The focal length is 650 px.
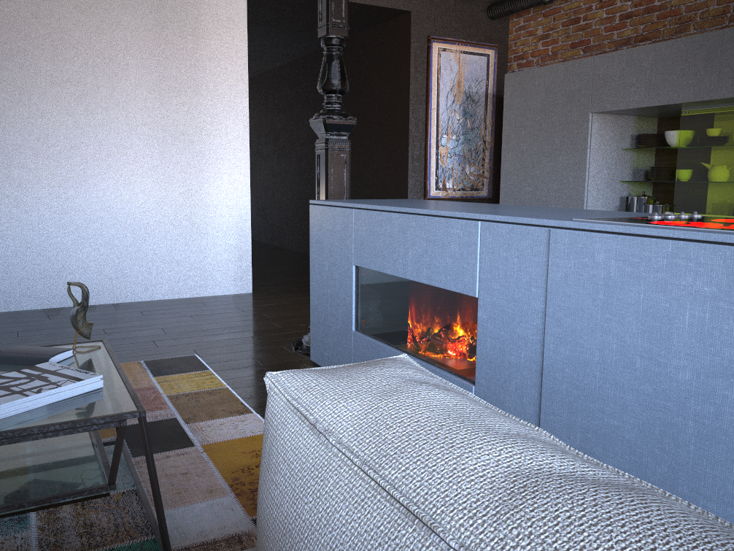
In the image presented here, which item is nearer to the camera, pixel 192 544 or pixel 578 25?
pixel 192 544

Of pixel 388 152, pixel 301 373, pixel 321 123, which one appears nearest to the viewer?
pixel 301 373

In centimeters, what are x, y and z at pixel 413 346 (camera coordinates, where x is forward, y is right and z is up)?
(249, 18, -27)

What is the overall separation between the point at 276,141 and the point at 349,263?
6.35 meters

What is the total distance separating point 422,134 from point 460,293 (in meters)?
4.02

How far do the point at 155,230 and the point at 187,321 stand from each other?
1024 millimetres

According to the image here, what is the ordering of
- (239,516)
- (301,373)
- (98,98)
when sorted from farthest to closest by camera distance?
(98,98) → (239,516) → (301,373)

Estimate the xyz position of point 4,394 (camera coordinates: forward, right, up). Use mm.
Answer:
(1516, -853, -279)

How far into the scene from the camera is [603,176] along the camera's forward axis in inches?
185

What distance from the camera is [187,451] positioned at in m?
2.23

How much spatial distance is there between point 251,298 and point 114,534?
11.3 ft

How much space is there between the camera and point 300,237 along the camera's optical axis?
8.33 m

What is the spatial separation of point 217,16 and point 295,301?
2265 millimetres

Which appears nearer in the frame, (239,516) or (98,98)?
(239,516)

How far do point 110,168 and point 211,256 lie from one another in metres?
1.00

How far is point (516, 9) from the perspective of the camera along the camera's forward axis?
5.81 metres

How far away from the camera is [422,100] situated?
5923 millimetres

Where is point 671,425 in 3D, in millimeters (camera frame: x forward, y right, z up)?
(1482, 699, -345)

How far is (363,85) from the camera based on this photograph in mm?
6600

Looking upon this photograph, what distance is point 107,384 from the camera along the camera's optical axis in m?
1.69

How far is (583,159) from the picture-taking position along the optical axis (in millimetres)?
4640

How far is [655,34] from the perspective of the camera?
4.86 meters
